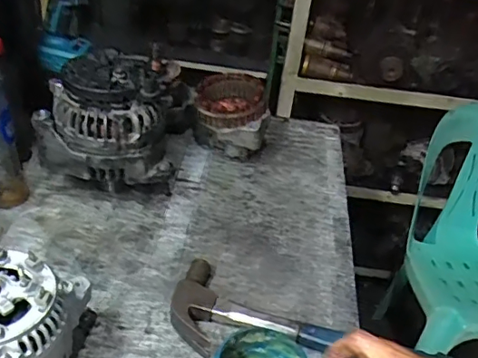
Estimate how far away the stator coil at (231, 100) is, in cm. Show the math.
Opposite edges: (195, 100), (266, 100)
Real size ≈ 11.8 cm
Size in the image = 266 - 195 = 71 px
Focal length ≈ 520 px
Distance = focal length * real size / size in the image = 520 * 11.8 / 71 = 86.4 cm
